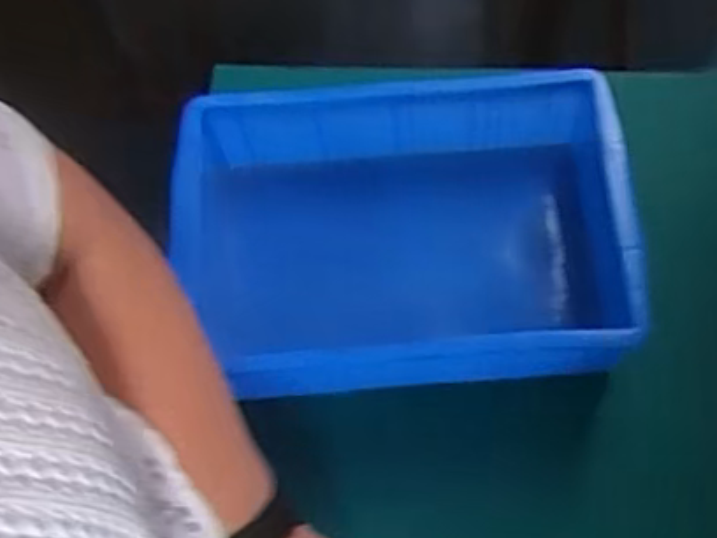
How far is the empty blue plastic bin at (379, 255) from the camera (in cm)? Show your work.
Endpoints: (170, 253), (639, 216)
Real size ≈ 31.0 cm
Apparent size = √((639 − 170)² + (253 − 216)²) = 470 px
Focal length ≈ 980 px
Depth = focal length × real size ÷ apparent size = 980 × 31.0 ÷ 470 = 64.6 cm
